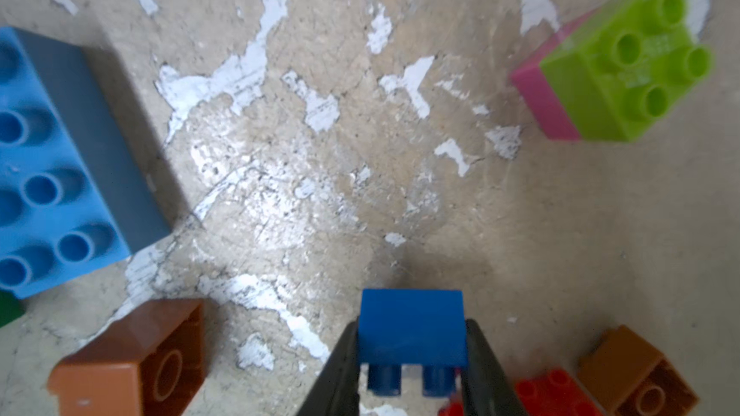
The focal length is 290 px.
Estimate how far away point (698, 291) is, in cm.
14.5
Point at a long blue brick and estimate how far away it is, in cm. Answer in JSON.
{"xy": [65, 166], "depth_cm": 8.0}
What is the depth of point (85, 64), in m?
0.092
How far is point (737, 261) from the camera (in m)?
0.147
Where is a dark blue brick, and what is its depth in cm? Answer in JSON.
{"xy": [411, 327], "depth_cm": 8.3}
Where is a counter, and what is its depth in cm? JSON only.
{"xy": [353, 139], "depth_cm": 11.0}
